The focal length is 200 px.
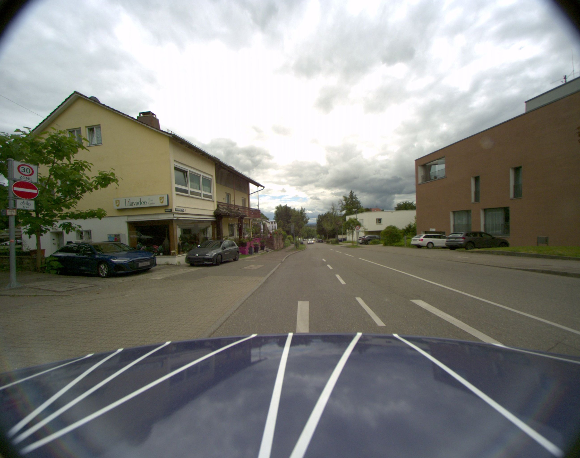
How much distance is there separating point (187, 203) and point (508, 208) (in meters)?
25.8

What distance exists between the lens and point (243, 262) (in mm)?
14159

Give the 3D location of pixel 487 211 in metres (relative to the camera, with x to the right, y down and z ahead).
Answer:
(18.94, -1.93, 19.59)

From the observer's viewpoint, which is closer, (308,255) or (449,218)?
(308,255)

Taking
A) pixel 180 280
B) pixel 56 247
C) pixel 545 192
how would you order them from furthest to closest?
pixel 545 192, pixel 56 247, pixel 180 280

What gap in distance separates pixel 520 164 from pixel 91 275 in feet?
94.4

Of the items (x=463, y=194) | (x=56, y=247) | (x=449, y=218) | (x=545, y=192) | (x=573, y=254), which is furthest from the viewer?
(x=449, y=218)

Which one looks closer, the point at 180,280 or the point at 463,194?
the point at 180,280

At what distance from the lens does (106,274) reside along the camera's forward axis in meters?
7.91

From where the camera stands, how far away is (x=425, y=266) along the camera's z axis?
10.4 metres

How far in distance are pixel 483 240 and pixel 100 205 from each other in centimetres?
2640

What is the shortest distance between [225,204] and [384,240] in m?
21.7

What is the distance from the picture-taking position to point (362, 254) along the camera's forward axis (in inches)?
699

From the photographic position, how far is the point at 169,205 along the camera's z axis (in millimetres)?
11110

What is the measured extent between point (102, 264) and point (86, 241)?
640 centimetres

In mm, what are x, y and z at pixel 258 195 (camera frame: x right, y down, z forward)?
(-4045, -4471, 25196)

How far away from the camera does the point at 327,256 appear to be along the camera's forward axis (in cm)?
1702

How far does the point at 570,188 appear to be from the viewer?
45.3 ft

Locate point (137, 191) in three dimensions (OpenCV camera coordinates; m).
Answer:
(-8.66, -2.25, 11.43)

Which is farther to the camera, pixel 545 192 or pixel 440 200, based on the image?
pixel 440 200

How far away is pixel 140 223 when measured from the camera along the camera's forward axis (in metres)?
11.6

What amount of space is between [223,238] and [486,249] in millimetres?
18728

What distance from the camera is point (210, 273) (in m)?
9.59
